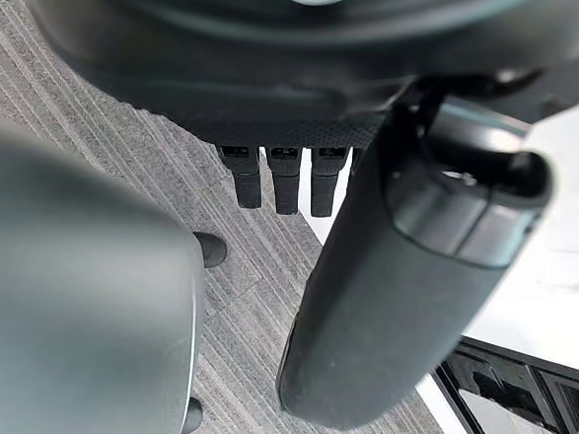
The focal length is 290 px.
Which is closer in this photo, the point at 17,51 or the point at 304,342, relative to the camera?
the point at 304,342

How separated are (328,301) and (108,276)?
0.120m

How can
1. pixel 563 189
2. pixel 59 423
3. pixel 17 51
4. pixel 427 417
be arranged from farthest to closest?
pixel 427 417, pixel 17 51, pixel 563 189, pixel 59 423

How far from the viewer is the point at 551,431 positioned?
0.360 m

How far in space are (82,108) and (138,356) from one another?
59.0 cm

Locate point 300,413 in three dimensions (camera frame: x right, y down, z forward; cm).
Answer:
(0.3, 5.2, 7.5)

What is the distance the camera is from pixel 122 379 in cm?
11.6

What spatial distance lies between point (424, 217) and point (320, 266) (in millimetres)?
24

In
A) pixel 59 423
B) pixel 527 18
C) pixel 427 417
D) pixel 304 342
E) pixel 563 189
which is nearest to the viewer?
pixel 527 18

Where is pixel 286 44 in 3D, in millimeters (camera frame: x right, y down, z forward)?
(0, -24, 42)

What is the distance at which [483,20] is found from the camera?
0.038 metres

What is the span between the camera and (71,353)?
0.343 feet

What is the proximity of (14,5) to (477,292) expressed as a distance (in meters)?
0.803

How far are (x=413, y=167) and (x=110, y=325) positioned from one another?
0.432ft

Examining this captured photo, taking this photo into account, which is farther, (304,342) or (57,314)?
(57,314)

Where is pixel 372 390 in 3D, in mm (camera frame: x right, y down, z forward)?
(19, 39, 64)

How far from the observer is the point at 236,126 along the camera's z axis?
0.272 ft

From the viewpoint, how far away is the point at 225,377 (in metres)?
0.583

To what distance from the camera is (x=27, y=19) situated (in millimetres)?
544

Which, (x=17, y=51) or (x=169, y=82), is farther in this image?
(x=17, y=51)

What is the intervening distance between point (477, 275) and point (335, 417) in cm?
5.2

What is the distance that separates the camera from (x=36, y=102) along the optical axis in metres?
0.539

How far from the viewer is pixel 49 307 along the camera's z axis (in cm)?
10.7
